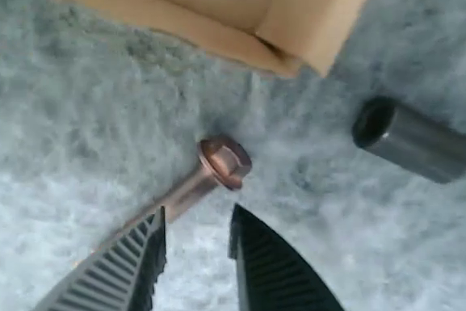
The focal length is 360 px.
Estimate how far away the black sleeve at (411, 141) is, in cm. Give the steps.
Physical size ≈ 1.8 cm
Endpoints: (400, 165), (424, 114)
Apparent size = √((424 − 400)² + (165 − 114)²) = 56 px
Depth = focal length × physical size / apparent size = 360 × 1.8 / 56 = 11.6 cm
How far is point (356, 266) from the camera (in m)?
0.156
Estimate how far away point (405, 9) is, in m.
0.115
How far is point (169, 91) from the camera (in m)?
0.123
